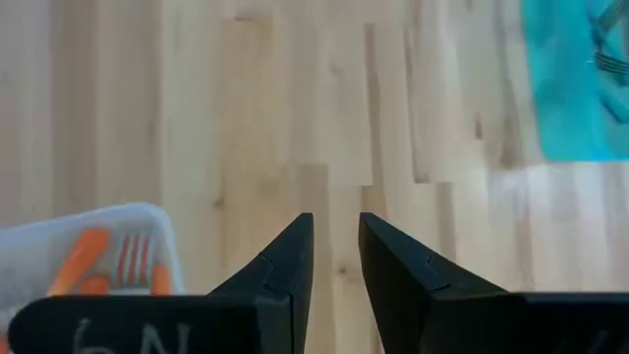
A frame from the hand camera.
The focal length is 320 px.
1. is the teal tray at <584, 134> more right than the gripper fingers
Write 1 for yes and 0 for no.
1
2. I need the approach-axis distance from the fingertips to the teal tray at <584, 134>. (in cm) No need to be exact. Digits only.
21
